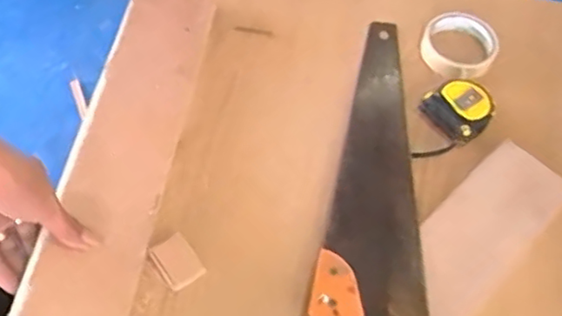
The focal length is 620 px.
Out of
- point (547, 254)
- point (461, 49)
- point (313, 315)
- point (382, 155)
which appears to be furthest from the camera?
point (461, 49)

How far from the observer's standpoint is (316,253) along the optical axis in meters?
0.61

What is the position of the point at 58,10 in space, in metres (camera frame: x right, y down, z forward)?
(-0.593, -0.395, 1.664)

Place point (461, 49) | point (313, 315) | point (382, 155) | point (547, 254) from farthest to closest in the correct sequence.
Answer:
point (461, 49), point (382, 155), point (547, 254), point (313, 315)

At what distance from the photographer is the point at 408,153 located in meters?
0.68

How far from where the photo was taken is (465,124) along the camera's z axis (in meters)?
0.69

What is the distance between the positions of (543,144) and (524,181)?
3.57 inches

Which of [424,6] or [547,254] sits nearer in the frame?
[547,254]

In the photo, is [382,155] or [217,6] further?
[217,6]

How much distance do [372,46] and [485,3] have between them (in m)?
0.18

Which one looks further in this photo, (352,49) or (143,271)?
(352,49)

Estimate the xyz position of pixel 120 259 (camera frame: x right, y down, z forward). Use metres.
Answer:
(-0.153, 0.097, 0.592)

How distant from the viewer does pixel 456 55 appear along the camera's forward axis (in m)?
0.78

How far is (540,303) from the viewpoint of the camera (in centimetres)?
60.9

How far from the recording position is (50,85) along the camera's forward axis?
151.7cm

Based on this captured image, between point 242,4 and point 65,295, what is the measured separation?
1.398 ft

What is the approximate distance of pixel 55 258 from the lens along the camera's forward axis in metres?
0.57

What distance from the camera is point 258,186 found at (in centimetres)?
67.2

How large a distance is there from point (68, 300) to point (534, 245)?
1.510 feet

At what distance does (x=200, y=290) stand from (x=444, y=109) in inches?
13.22

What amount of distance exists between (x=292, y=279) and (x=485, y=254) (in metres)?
0.20

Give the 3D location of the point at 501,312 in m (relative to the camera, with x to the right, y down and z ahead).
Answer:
(0.216, 0.151, 0.604)

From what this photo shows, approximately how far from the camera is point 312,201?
664 mm
